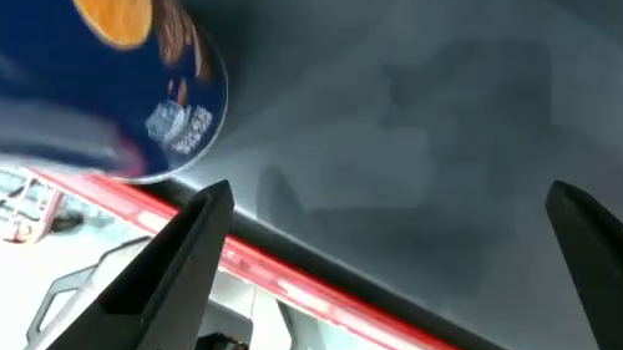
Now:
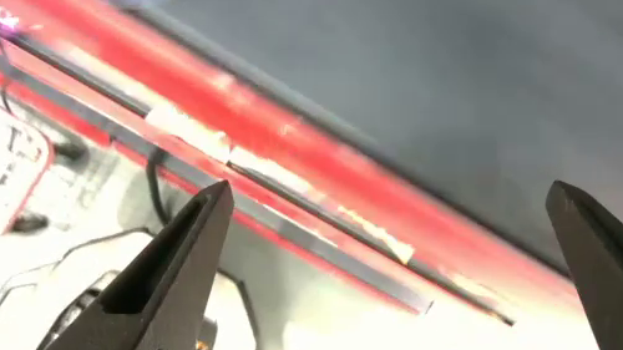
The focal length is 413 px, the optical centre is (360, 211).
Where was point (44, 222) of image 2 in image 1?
[79, 219]
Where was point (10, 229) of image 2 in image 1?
[49, 230]
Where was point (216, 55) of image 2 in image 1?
hidden
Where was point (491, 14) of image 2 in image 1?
[570, 126]
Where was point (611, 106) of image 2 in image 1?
out of view
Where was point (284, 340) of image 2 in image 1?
[320, 327]
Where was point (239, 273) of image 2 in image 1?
hidden
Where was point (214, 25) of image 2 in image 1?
hidden
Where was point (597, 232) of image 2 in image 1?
on the gripper
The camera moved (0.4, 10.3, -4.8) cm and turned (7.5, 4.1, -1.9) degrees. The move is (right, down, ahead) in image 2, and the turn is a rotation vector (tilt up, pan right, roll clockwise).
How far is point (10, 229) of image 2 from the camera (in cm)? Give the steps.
Same point in image 1: (49, 230)
Lens distortion: small
With the camera's turn undone = (49, 230) rotated by (-7.5, -4.1, 1.9) degrees = (-6, 276)
Parallax in y = 276 − 229 = 47 px
Pixels from centre = 276 − 211 = 65 px
Depth = (focal length × move down − pixels from centre × move ahead) / parallax = (413 × 10.3 − 65 × (-4.8)) / 47 = (4253.9 − (-312)) / 47 = 4565.9 / 47 = 97.1 cm
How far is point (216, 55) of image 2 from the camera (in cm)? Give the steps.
Same point in image 1: hidden, so can't triangulate
Depth ≈ 20.4 cm
